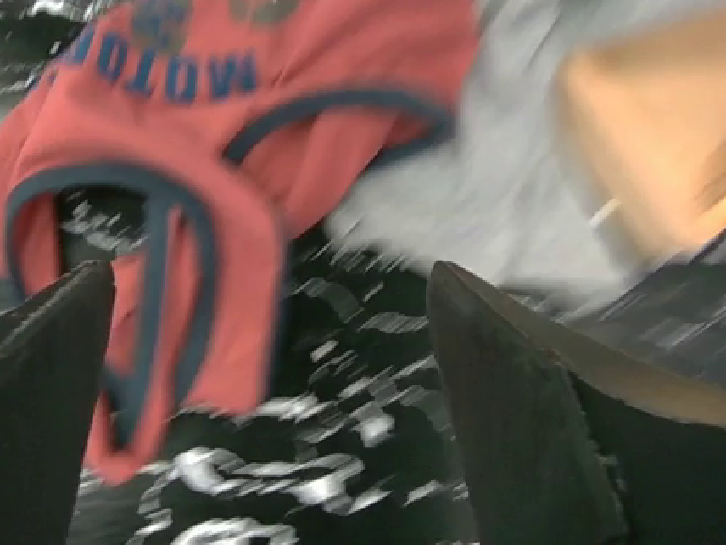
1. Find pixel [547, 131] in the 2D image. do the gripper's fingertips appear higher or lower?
Lower.
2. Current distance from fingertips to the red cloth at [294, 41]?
~26.7 cm.
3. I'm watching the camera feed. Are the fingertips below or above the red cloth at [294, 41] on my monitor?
Below.
